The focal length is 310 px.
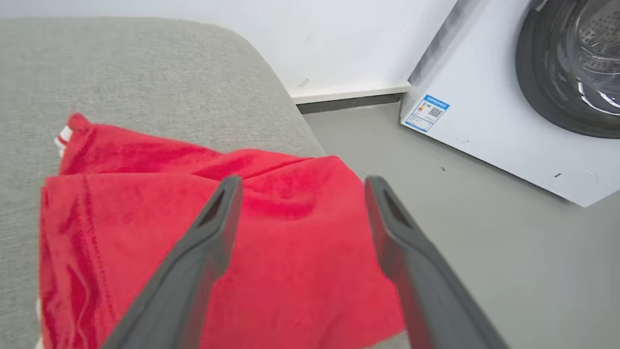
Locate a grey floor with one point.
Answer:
(528,292)

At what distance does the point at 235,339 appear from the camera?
146 millimetres

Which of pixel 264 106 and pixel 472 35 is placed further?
pixel 472 35

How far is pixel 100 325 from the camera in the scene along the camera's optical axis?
132mm

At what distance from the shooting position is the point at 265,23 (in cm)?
56.7

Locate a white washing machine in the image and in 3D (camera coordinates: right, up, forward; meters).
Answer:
(496, 139), at (0.494, 0.094, 0.833)

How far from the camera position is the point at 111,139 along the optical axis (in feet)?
0.594

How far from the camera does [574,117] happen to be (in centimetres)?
70.1

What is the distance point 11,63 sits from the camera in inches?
9.18

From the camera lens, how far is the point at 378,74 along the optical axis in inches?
32.26

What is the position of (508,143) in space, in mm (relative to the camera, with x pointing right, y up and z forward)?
(521, 83, 827)

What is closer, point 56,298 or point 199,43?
point 56,298

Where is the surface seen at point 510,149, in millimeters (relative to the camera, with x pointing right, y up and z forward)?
(534, 68, 839)

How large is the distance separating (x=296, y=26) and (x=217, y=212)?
1.941ft

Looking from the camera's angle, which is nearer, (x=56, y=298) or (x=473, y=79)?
(x=56, y=298)

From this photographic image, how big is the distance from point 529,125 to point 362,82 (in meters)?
0.426

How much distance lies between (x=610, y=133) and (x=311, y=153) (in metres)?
0.789

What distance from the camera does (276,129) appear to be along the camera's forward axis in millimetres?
291

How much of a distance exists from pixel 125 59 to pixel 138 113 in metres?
0.079
